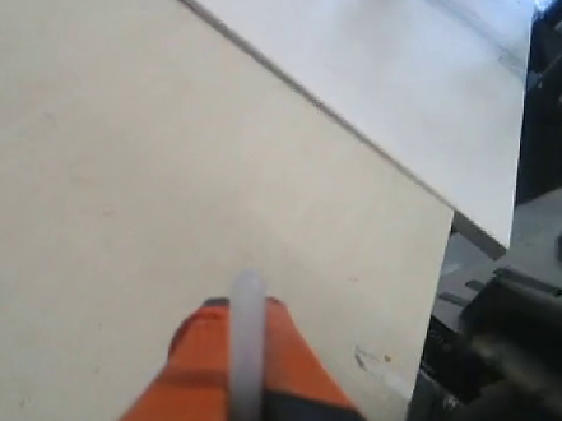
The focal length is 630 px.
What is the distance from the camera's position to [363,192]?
2.332ft

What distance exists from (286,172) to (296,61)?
219mm

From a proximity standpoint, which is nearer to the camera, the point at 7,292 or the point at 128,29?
the point at 7,292

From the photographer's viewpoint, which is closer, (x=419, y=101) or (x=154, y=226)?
(x=154, y=226)

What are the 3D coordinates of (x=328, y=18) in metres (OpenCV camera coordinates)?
(0.072, -0.295, 0.958)

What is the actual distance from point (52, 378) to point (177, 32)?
18.35 inches

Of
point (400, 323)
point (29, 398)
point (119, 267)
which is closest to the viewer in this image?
point (29, 398)

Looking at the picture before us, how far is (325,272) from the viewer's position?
58.2cm

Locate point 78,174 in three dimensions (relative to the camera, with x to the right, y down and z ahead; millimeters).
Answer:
(-165, -29, 499)

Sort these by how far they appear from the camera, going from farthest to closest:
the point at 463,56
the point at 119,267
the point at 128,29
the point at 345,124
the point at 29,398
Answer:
1. the point at 463,56
2. the point at 345,124
3. the point at 128,29
4. the point at 119,267
5. the point at 29,398

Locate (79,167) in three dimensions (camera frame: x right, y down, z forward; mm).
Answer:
(-166, -35, 505)

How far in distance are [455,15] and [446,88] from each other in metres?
0.362

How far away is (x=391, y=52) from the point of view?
39.44 inches

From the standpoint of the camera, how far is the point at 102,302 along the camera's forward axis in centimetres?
43.5

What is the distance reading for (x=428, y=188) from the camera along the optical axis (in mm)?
776

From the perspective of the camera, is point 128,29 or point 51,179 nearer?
point 51,179

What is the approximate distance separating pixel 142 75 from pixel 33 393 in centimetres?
36.0

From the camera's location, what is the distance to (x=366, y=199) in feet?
2.305

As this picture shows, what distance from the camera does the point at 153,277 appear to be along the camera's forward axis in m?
0.474

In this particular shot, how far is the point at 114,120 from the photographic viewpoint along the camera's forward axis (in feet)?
1.854

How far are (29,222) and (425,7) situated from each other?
3.294 ft

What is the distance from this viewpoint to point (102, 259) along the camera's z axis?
0.459 m

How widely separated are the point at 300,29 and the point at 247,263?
1.511 ft
